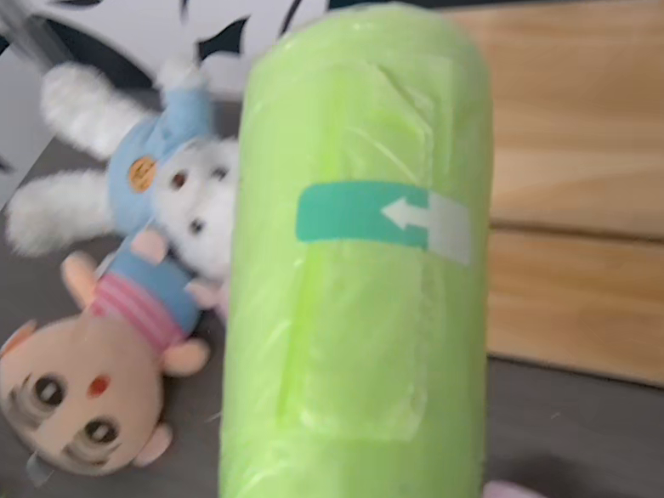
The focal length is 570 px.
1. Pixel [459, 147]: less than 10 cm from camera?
yes
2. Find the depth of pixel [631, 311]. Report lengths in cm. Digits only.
37.7
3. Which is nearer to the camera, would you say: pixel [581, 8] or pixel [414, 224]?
pixel [414, 224]
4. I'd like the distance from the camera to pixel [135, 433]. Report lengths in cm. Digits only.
43.3
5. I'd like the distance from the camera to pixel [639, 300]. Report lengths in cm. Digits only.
37.9
